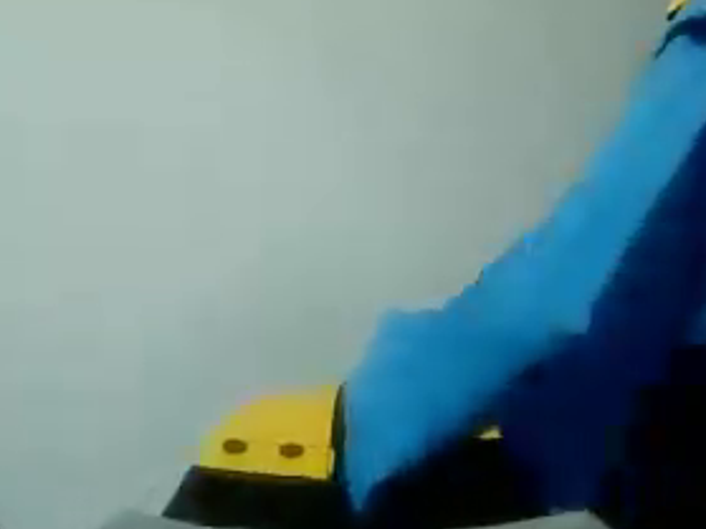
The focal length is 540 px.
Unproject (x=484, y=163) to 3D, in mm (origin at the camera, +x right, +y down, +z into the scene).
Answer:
(193, -144, 757)

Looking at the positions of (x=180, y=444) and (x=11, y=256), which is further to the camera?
(x=180, y=444)

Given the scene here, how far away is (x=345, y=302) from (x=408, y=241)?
0.12 metres

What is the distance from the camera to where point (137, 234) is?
0.63m

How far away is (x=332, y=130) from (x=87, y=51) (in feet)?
1.11

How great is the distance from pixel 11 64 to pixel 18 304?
307mm

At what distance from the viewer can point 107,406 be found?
25.44 inches

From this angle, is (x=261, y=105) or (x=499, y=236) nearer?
(x=261, y=105)

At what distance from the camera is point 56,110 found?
57.3cm

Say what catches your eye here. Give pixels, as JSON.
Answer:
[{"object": "blue cloth", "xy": [621, 269]}]

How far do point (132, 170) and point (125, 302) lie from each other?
0.546 feet

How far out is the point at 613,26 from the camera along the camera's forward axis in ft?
2.64

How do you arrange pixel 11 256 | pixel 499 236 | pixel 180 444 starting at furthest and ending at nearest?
pixel 499 236, pixel 180 444, pixel 11 256

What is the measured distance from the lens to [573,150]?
0.81 meters

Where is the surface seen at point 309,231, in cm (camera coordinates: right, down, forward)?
(-5.6, -4.2, 69.3)

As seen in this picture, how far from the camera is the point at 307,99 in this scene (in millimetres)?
665

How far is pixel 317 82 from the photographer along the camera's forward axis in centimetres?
66.6

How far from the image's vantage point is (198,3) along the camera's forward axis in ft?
1.98
